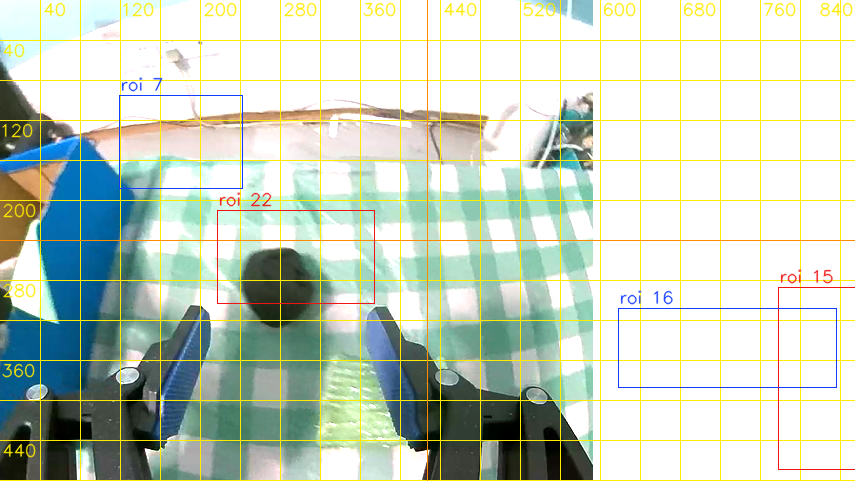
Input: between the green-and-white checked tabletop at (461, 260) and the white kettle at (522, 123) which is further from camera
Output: white kettle
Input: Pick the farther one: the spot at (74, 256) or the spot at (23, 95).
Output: spot at (23, 95)
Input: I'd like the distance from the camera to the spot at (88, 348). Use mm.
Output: 272
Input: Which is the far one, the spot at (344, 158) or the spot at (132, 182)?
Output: spot at (344, 158)
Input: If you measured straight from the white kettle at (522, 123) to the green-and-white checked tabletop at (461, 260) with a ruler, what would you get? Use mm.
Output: 539
